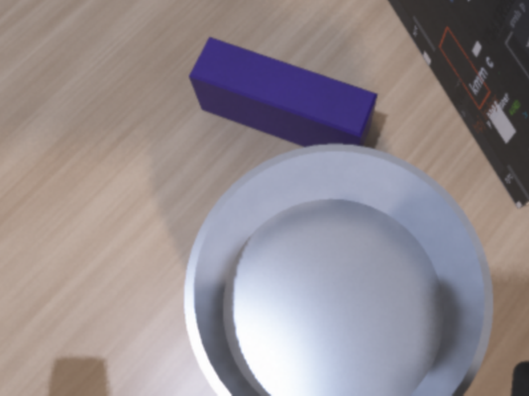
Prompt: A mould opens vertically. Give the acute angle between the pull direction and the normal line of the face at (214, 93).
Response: 90 deg

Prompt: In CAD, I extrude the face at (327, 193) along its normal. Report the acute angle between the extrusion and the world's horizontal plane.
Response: 10 deg

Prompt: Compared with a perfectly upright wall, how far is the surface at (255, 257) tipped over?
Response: 90 deg

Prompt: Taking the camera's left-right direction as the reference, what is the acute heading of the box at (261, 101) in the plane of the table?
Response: 23 deg

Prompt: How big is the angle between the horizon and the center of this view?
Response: 72 deg

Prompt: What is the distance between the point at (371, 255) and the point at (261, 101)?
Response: 5.6 cm

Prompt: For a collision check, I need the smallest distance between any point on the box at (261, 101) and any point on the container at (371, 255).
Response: 1.0 cm

